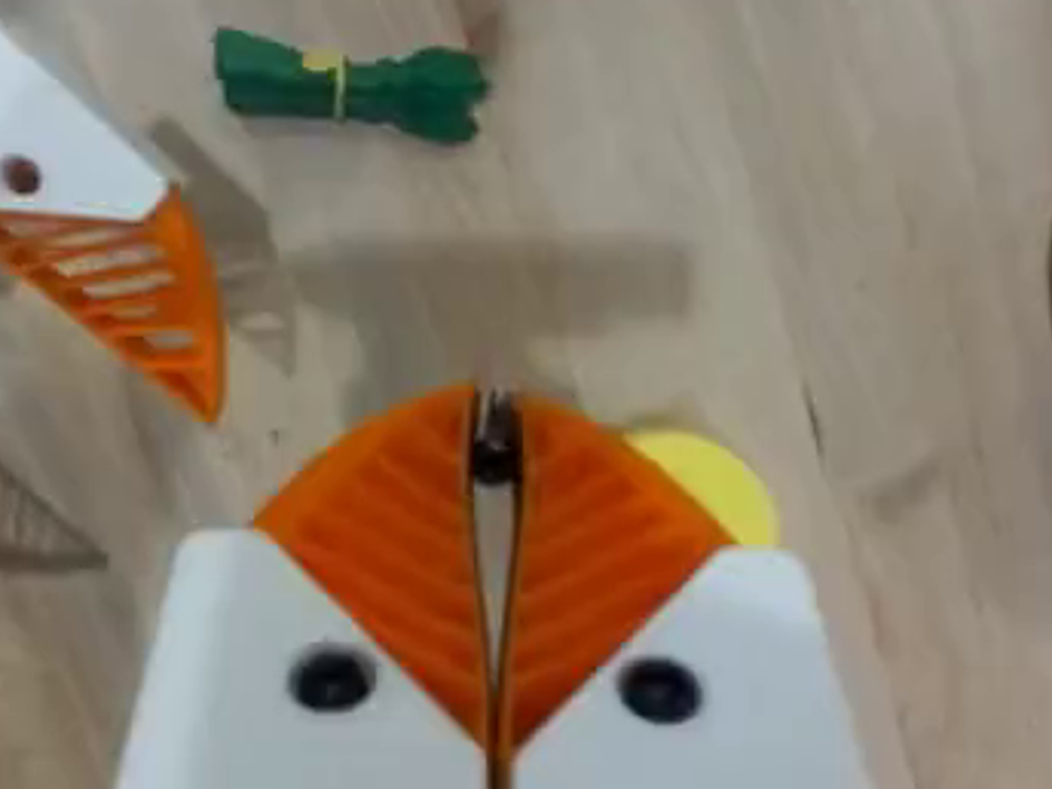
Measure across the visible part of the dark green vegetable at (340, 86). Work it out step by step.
Actual size ≈ 9.5 cm
Opposite edges: (215, 77), (480, 98)
Apparent size = √((480 - 215)² + (98 - 77)²) = 266 px
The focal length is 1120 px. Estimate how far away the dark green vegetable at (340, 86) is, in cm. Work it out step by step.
Distance from the camera = focal length × actual size / apparent size = 1120 × 9.5 / 266 = 40.0 cm
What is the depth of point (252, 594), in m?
0.153
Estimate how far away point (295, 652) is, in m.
0.143
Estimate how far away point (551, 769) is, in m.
0.122
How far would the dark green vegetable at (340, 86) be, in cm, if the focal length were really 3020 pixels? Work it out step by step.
Distance from the camera = focal length × actual size / apparent size = 3020 × 9.5 / 266 = 107.9 cm
